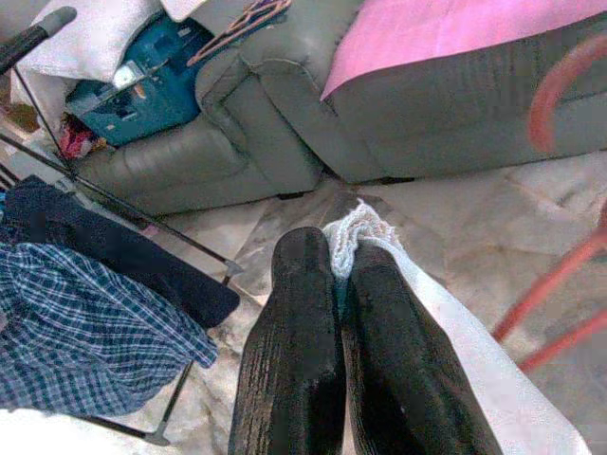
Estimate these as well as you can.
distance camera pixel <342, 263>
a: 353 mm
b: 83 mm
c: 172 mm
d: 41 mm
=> b
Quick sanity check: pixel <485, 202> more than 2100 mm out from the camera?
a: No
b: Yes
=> a
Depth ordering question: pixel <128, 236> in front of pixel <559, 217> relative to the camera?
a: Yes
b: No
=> a
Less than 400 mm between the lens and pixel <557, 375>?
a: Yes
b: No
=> b
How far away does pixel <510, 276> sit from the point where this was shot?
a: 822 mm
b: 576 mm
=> a
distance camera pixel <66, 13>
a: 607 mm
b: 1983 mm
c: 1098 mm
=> a
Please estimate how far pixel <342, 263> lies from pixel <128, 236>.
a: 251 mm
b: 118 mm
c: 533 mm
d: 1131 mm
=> c
